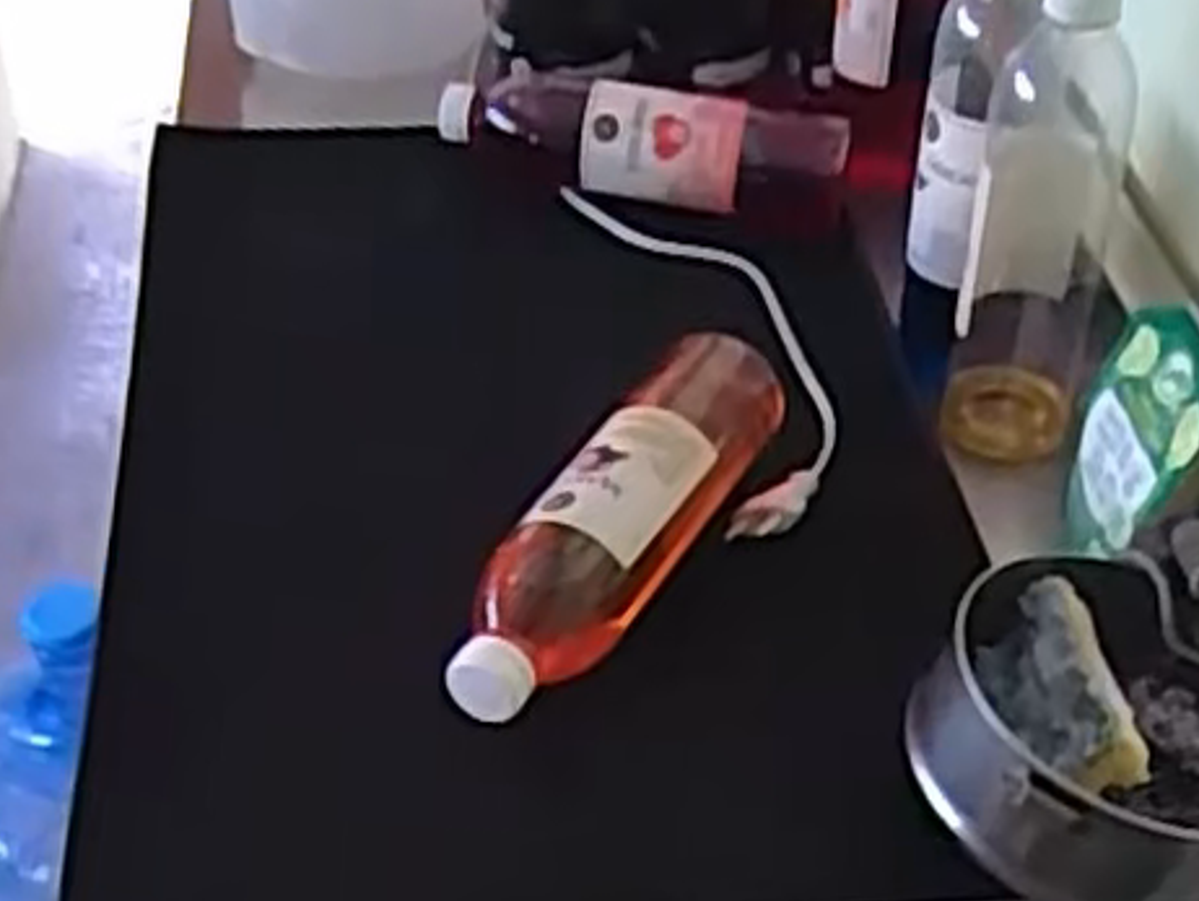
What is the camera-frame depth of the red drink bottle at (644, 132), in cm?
99.5
